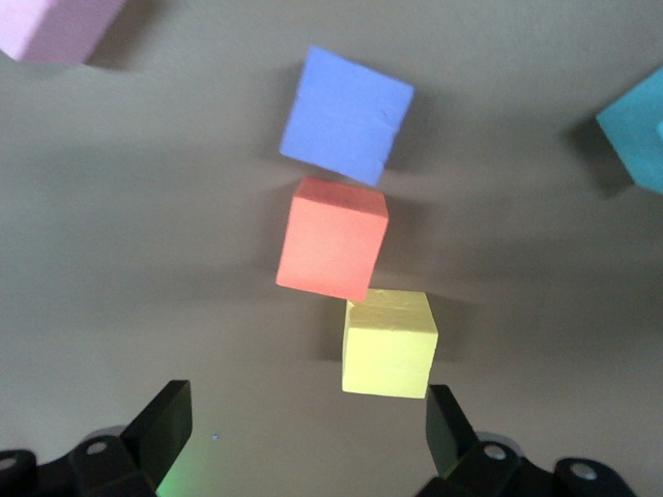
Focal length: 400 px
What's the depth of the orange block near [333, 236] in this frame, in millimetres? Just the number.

248

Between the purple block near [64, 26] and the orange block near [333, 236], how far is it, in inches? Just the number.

7.7

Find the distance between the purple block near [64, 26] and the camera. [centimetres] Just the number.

22.9

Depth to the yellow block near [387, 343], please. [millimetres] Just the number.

276

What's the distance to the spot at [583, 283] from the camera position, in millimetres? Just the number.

315

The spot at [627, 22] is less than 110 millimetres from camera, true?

No.

